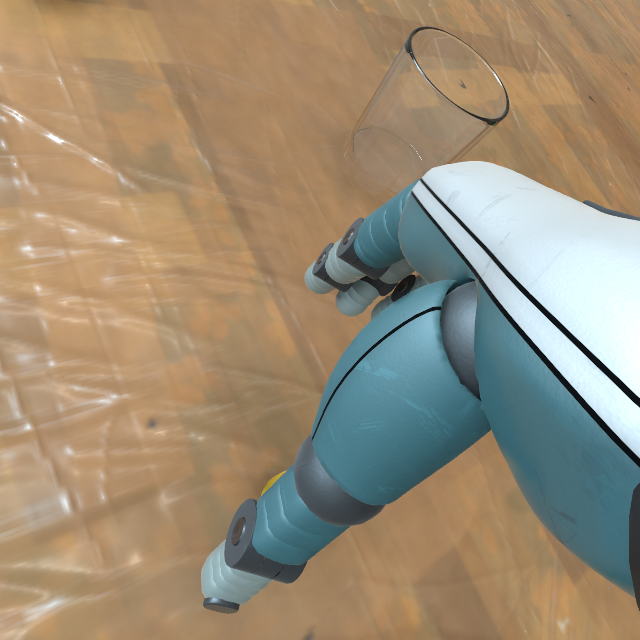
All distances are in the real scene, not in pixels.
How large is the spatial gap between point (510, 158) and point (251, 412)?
385mm

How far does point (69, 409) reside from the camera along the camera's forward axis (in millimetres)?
225

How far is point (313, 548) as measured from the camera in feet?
0.403

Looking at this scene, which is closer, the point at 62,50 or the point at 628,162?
the point at 62,50

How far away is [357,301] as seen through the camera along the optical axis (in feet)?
0.716

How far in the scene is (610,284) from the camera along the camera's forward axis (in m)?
0.065

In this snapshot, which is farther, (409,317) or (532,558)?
(532,558)

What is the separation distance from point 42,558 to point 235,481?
3.20 inches

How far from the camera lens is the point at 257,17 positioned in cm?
42.0

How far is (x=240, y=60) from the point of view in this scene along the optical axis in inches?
15.19

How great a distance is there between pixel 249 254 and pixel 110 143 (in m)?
0.099

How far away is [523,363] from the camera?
69 mm

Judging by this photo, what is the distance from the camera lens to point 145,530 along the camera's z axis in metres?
0.218

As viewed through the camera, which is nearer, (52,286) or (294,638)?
(294,638)

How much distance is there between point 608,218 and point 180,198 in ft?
0.856

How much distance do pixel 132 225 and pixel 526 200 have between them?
0.763 ft

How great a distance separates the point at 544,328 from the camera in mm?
69

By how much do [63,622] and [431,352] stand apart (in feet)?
0.607

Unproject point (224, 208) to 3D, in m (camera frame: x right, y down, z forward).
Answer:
(-0.057, -0.067, 0.315)

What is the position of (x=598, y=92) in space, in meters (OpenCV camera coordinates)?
(0.372, -0.304, 0.704)

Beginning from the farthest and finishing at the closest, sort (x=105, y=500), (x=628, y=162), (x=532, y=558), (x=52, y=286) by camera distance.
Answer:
(x=628, y=162), (x=532, y=558), (x=52, y=286), (x=105, y=500)

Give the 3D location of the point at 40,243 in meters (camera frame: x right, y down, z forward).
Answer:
(-0.134, -0.037, 0.253)

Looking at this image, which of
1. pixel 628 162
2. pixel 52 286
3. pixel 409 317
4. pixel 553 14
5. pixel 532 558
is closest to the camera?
pixel 409 317
